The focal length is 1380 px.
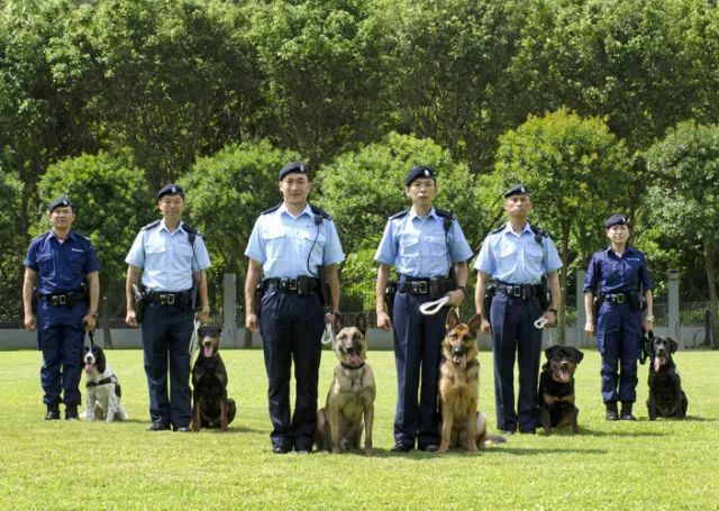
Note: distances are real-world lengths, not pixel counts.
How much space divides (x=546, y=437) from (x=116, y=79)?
37380 millimetres

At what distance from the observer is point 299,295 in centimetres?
1124

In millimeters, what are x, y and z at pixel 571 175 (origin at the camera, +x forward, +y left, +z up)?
(44844, -6867, 2587)

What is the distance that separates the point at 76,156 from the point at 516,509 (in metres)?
44.3

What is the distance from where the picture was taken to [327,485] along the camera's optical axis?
30.8ft

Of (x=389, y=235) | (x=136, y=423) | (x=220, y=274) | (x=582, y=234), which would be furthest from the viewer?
(x=220, y=274)

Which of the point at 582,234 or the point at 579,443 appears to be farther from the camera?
the point at 582,234

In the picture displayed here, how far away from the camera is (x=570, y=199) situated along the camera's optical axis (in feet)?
146

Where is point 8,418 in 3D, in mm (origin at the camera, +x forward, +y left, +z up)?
(14672, 3725, -1728)

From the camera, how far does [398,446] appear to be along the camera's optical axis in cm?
1154

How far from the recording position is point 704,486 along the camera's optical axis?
9445 millimetres

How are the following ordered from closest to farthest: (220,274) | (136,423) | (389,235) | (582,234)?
(389,235)
(136,423)
(582,234)
(220,274)

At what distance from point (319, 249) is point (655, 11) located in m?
39.5

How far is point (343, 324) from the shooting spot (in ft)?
37.0

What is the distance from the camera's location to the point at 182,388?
44.3 feet

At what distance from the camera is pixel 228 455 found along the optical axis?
11109 mm

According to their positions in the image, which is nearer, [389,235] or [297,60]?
[389,235]

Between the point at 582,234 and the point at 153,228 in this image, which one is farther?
the point at 582,234

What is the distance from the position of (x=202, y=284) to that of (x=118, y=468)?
12.1 ft

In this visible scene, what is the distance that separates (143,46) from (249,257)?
122ft

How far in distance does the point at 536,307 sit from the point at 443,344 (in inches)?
75.7

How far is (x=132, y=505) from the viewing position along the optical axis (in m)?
8.63

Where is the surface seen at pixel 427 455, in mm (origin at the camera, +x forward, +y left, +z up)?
(11227, -552, -1623)
